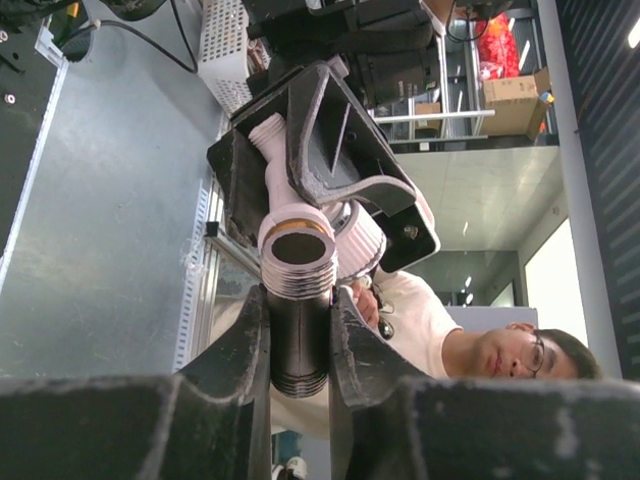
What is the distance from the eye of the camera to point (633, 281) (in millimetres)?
3391

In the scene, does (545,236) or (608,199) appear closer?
(608,199)

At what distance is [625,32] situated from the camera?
343.4 centimetres

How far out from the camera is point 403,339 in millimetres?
969

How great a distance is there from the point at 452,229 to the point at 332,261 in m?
5.21

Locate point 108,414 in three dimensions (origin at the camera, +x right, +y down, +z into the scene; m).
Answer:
(-0.016, 0.013, 0.032)

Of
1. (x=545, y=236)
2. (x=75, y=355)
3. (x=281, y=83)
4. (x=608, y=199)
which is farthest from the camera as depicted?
(x=545, y=236)

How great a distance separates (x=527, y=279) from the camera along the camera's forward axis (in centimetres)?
488.2

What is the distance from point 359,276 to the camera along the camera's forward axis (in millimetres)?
217

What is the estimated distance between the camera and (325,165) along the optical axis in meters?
0.20

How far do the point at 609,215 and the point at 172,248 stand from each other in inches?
156.84

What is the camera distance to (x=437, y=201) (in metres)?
4.81

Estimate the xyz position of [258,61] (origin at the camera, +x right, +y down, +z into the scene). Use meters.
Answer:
(-0.133, -0.385, 0.940)

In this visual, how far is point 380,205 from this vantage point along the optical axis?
0.818ft

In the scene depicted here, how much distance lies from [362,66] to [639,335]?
12.929ft

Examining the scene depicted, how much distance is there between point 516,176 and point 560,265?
0.95 m

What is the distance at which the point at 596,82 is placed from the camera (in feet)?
12.54

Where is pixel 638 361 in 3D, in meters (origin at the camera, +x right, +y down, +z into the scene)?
(2.395, 0.913, 3.325)

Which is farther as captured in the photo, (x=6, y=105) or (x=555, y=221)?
(x=555, y=221)

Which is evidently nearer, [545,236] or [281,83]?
[281,83]

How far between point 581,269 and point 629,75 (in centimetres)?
156.8

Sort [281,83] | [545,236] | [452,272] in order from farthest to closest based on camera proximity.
[452,272] > [545,236] > [281,83]

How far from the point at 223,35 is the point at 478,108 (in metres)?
3.80
